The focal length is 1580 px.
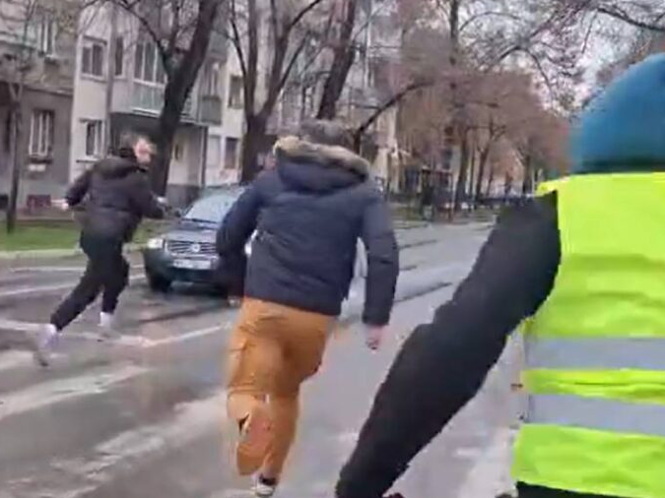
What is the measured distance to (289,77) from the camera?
4867cm

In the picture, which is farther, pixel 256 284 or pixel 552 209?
pixel 256 284

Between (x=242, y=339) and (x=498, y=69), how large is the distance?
36733 mm

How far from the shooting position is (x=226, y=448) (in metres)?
9.01

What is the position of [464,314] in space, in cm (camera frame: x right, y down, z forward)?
(23, 11, 273)

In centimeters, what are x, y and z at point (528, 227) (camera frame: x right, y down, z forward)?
(34, -4, 273)

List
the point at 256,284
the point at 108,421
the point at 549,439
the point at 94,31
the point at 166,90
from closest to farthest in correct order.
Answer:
the point at 549,439
the point at 256,284
the point at 108,421
the point at 166,90
the point at 94,31

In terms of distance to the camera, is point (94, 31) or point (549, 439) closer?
point (549, 439)

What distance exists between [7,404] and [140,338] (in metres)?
4.68

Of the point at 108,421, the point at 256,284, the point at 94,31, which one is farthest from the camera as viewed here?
the point at 94,31

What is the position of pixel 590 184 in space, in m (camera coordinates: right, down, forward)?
(0.45, -0.11, 2.78)

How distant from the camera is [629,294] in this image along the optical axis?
2.68 meters

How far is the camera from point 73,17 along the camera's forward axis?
34027 mm

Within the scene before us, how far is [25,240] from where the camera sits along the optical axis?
97.9 feet

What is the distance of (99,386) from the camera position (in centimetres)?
1109

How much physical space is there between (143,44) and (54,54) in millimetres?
8736

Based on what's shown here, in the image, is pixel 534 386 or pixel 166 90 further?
pixel 166 90

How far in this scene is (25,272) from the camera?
2303cm

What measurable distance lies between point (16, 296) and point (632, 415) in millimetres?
16178

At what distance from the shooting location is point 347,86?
6660 cm

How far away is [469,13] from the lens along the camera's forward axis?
179 ft

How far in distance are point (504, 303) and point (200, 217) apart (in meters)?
19.0

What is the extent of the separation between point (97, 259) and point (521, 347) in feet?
32.1
